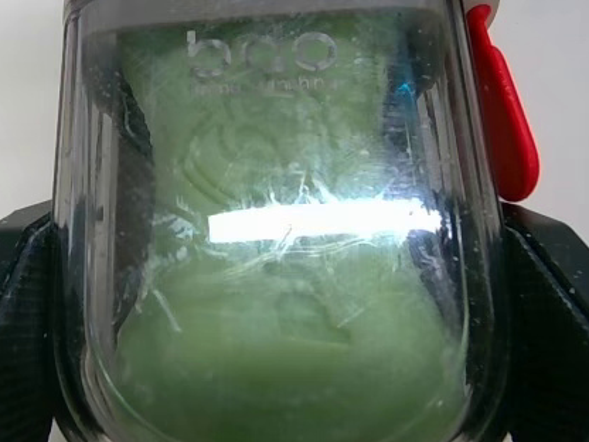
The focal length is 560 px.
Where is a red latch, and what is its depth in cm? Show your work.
Pixel: (510, 139)
Edges: (484, 6), (522, 198)
Apparent size = √((522 − 484)² + (198 − 6)²) = 196 px
Real size ≈ 3.2 cm
Depth = focal length × real size ÷ apparent size = 560 × 3.2 ÷ 196 = 9.1 cm
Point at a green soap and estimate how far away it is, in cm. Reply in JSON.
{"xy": [286, 361], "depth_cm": 6.7}
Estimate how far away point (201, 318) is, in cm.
6.9
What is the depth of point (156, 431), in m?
0.07
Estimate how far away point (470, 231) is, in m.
0.07
